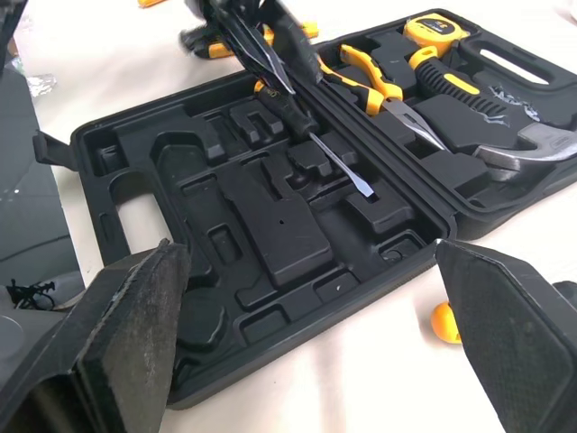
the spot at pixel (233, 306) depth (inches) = 7.9
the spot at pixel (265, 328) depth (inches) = 7.6
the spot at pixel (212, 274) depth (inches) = 8.1
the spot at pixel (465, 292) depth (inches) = 3.3
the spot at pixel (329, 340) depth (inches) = 7.7
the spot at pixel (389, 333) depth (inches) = 7.8
